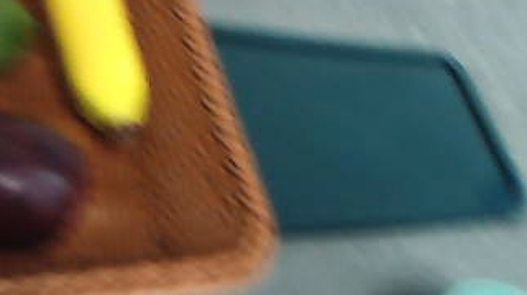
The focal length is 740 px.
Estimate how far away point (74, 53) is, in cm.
37.5
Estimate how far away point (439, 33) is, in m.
0.65
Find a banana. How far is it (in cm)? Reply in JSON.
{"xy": [87, 13], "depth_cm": 38.3}
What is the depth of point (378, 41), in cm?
59.4
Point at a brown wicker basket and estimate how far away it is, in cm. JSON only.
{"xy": [176, 220], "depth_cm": 37.7}
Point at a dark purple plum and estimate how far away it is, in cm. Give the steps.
Position in the image: (9, 177)
Endpoints: (8, 115), (8, 246)
Span in the image = 246 - 115 = 131 px
Physical span: about 5.4 cm
Depth = focal length * physical span / span in the image = 740 * 5.4 / 131 = 30.5 cm
